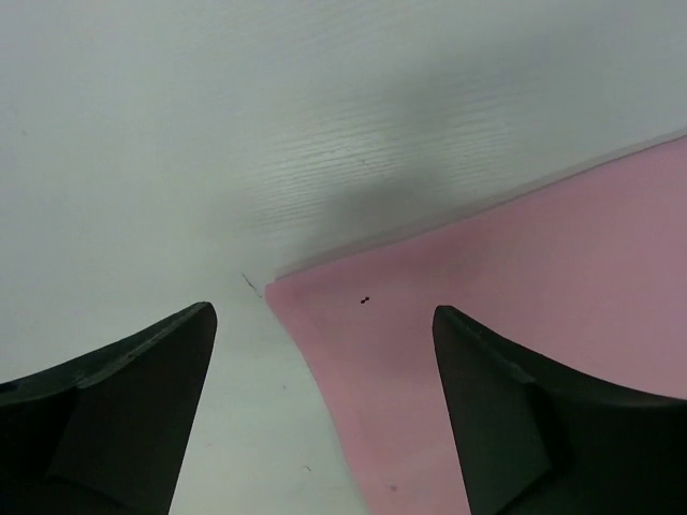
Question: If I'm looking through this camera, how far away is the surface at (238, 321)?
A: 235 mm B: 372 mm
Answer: A

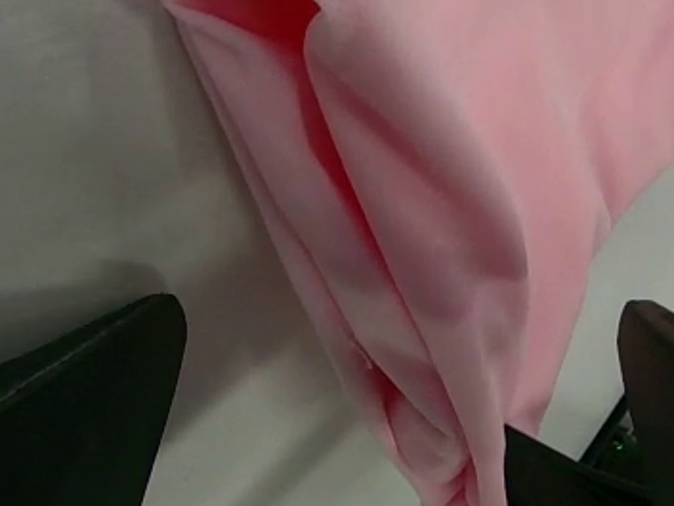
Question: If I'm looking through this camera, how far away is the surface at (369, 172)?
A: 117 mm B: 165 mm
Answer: A

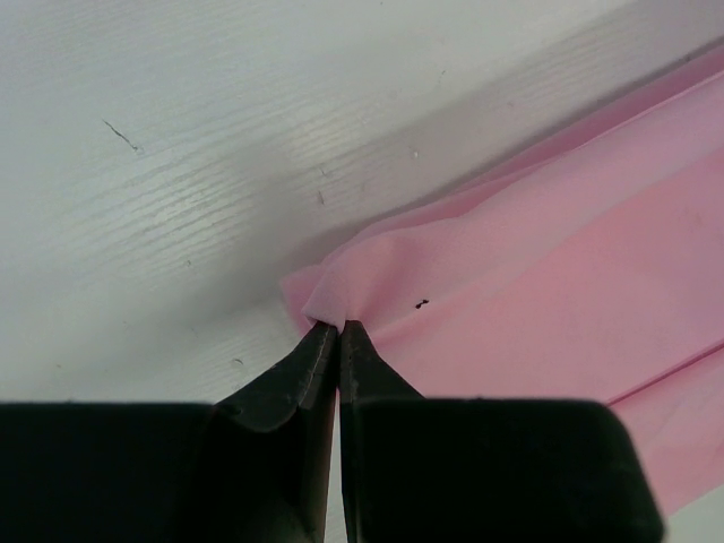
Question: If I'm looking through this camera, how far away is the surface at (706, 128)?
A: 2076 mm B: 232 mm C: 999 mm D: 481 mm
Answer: B

